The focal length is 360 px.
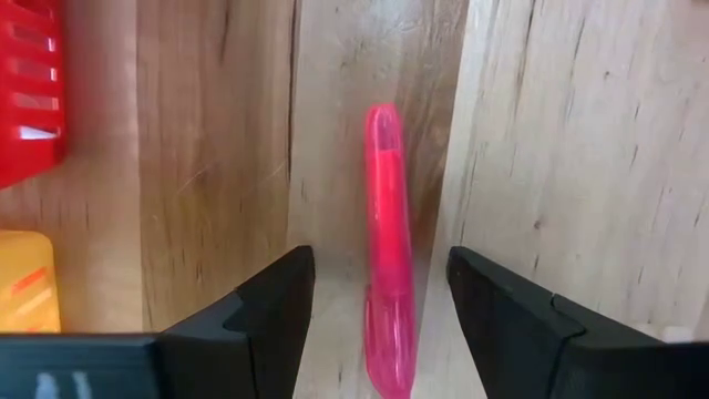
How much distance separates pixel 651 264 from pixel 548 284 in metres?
0.026

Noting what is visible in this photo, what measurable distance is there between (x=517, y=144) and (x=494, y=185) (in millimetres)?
10

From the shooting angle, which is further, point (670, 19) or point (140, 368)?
point (670, 19)

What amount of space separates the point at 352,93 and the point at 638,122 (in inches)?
2.50

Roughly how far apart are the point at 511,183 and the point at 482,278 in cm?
2.4

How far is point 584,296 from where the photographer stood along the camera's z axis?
0.088 metres

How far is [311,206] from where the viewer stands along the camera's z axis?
0.274 ft

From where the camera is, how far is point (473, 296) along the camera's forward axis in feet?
0.248

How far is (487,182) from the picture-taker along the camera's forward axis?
0.268 ft

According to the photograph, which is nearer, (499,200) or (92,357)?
(92,357)

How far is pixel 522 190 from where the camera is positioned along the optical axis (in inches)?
3.24

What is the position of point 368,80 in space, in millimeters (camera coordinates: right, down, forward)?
(2, -26, 76)

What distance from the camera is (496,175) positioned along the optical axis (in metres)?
0.081

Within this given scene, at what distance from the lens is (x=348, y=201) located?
0.083 metres

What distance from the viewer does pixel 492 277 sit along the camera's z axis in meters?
0.071

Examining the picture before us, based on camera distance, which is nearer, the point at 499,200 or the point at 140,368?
the point at 140,368

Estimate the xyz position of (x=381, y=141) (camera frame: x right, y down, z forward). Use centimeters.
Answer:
(0.5, -1.3, 7.8)
